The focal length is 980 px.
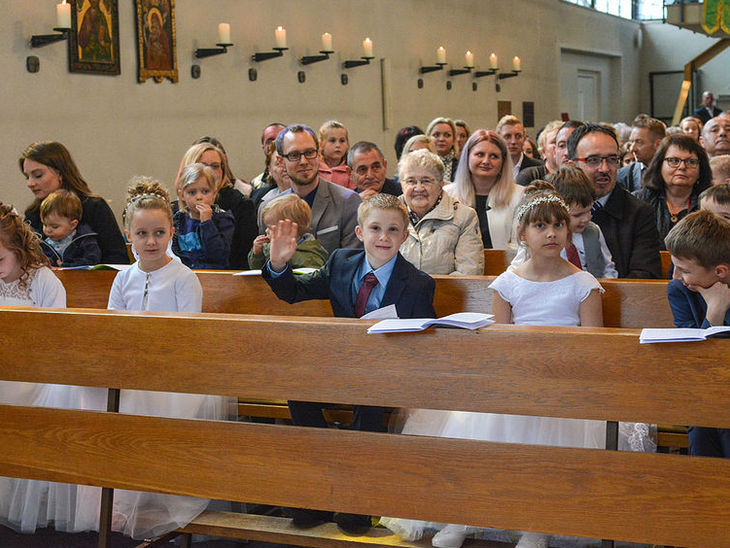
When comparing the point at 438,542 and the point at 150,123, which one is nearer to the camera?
the point at 438,542

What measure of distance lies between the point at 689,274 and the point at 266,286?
5.54 feet

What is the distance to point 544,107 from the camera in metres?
16.1

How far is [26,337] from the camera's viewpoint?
294 cm

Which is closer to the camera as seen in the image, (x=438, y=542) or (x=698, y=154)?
(x=438, y=542)

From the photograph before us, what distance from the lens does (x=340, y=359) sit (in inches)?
102

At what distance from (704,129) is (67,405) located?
17.0 ft

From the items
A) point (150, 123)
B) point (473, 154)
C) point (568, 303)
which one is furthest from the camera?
point (150, 123)

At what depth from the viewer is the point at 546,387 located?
2.40 meters

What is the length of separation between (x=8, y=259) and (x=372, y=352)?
64.0 inches

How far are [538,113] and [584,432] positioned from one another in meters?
13.5

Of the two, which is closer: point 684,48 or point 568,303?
point 568,303

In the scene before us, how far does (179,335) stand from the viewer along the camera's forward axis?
9.05 feet

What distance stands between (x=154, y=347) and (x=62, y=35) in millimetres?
4821

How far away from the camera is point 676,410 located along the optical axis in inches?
90.0

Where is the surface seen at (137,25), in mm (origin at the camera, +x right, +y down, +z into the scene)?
(-1827, -1995, 7848)

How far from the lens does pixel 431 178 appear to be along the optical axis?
4203 mm

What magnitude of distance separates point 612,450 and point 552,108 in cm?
1462

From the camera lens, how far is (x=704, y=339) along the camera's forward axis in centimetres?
226

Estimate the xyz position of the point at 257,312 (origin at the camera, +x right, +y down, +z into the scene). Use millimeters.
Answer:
(-431, 153, 3928)

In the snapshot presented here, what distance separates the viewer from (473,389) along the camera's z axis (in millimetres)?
2467

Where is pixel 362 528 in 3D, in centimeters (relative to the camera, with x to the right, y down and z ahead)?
(-1, 75, 289)

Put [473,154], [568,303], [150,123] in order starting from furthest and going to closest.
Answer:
[150,123], [473,154], [568,303]
